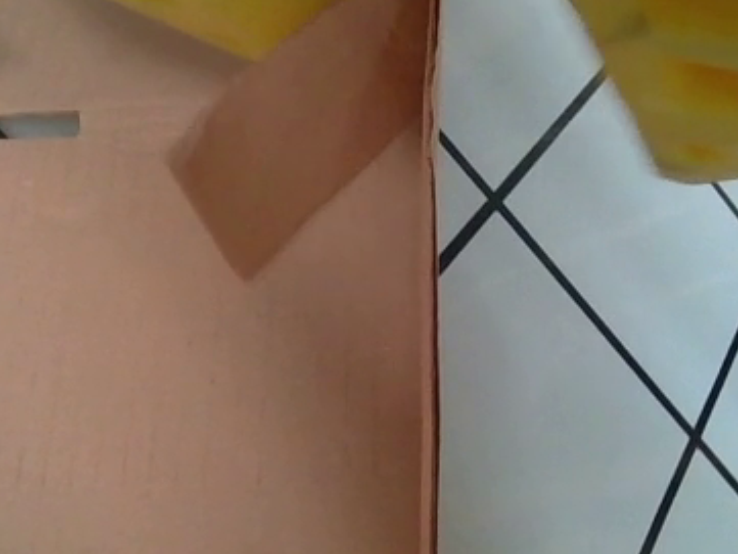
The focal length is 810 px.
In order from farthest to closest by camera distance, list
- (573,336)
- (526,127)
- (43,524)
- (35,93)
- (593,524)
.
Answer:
1. (526,127)
2. (573,336)
3. (593,524)
4. (35,93)
5. (43,524)

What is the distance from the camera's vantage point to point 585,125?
27.5 centimetres

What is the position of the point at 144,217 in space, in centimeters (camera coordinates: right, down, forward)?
(-4.3, -1.1, 15.9)

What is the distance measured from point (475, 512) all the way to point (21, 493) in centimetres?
10.5

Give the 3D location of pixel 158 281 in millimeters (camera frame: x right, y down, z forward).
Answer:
(-39, 1, 155)

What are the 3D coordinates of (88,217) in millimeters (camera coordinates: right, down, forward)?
(-53, -11, 158)

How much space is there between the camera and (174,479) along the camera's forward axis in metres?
0.14

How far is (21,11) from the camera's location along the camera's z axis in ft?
0.56

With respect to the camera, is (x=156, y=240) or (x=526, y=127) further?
(x=526, y=127)

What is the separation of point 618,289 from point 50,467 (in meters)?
0.18

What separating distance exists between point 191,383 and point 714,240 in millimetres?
219

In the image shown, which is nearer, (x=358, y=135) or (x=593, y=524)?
(x=358, y=135)

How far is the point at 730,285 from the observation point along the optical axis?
28.9 cm

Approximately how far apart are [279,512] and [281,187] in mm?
60

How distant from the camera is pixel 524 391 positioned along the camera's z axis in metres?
0.22

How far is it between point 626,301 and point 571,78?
3.17 inches

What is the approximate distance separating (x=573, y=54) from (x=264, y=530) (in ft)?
0.69

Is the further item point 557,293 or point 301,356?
point 557,293

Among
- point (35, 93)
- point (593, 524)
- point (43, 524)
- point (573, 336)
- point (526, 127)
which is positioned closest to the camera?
point (43, 524)

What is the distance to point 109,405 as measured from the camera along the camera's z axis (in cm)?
14.6

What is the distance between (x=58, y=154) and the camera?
0.532 ft

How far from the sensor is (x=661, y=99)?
0.206 feet

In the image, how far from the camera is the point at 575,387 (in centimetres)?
22.9
